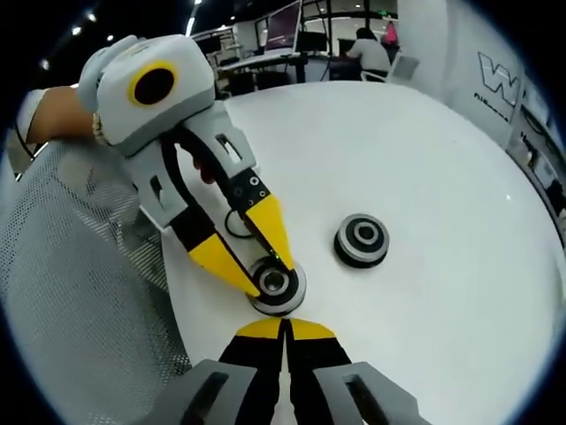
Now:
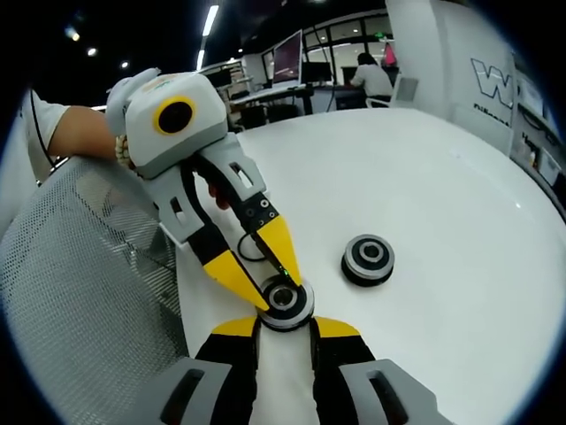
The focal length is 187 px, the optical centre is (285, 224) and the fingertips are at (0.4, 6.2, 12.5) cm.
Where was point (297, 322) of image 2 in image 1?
[288, 308]
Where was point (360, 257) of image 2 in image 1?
[354, 237]
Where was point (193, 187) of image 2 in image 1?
[175, 162]
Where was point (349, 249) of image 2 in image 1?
[343, 228]
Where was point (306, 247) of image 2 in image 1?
[298, 223]
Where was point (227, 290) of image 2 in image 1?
[215, 277]
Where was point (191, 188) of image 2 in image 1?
[173, 164]
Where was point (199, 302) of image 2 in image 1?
[187, 284]
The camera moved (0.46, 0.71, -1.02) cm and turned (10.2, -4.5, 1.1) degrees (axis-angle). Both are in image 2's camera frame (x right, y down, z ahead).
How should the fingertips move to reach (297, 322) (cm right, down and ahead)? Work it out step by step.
In image 1: (288, 308)
Lens distortion: too large to triangulate
Depth ≈ 10.9 cm
Right of the camera ≈ 0.8 cm
Down from the camera ≈ 6.3 cm
From the fingertips = (right, down, depth) − fingertips = (0.8, 6.3, 10.9) − (0.4, 6.2, 12.5) = (0.4, 0.1, -1.6) cm
If I closed now, would that point be between the fingertips? yes
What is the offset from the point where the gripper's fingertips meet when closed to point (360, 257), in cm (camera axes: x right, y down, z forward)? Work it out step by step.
In image 1: (354, 237)
Lens distortion: too large to triangulate
Depth ≈ 13.4 cm
Right of the camera ≈ 5.8 cm
Down from the camera ≈ 2.5 cm
From the fingertips = (right, down, depth) − fingertips = (5.8, 2.5, 13.4) − (0.4, 6.2, 12.5) = (5.4, -3.7, 0.9) cm
If I closed now, would that point be between the fingertips? no
